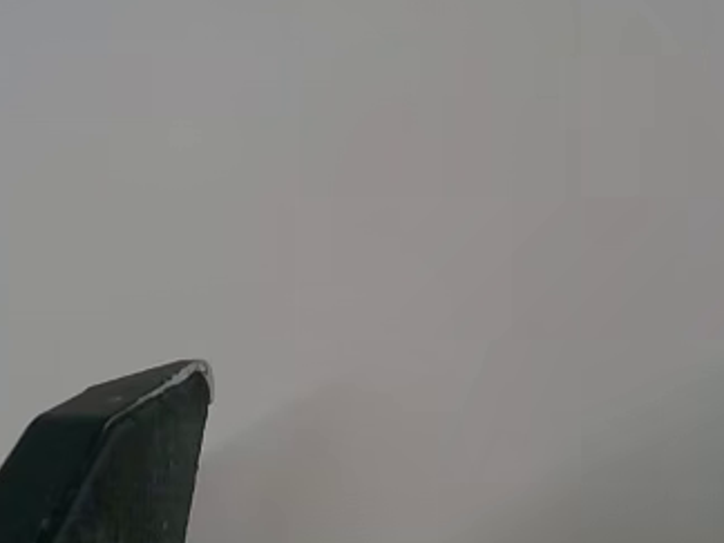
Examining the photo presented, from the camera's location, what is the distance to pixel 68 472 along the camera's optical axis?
0.070m

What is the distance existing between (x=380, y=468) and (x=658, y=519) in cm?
3.5

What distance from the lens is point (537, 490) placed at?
0.356 feet

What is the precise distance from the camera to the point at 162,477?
0.083 m

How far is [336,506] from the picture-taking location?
108 mm

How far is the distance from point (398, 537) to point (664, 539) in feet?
0.104

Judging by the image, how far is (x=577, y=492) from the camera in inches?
4.24

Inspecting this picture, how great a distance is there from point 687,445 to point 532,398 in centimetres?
2.1

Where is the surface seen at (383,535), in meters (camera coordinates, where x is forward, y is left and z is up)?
(0.105, -0.003, -0.031)

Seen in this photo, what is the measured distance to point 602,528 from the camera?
10.5 cm

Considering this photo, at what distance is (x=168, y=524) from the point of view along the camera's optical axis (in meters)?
0.084

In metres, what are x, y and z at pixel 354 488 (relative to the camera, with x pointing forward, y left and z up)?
(0.110, 0.001, -0.027)

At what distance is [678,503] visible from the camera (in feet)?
0.344

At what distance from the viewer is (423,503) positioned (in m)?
0.108

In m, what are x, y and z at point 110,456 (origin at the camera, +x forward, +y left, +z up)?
(0.073, 0.020, -0.015)

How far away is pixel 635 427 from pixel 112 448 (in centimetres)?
6.8
